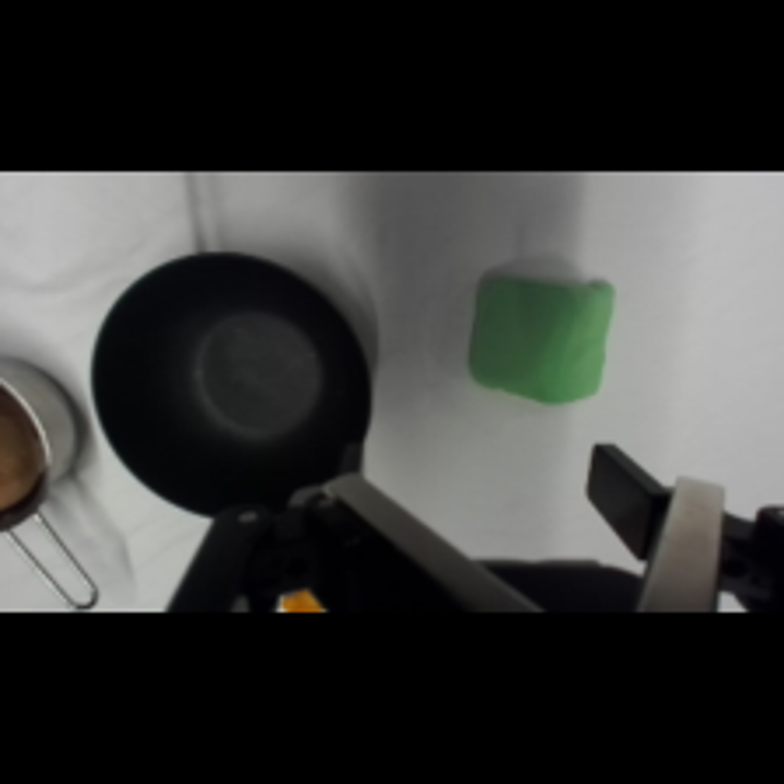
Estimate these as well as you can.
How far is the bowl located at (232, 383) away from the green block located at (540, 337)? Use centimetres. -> 22.5
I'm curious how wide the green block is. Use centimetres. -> 8.8
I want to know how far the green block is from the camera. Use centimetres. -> 28.0
